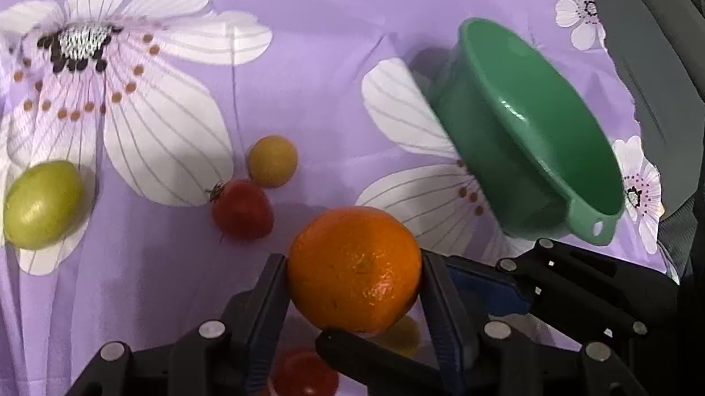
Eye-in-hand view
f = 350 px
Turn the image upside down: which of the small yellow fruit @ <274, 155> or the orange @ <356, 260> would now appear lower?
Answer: The small yellow fruit
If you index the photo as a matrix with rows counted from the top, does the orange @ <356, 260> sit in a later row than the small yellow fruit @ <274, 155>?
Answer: Yes
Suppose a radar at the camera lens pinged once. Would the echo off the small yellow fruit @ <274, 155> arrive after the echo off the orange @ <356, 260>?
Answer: Yes
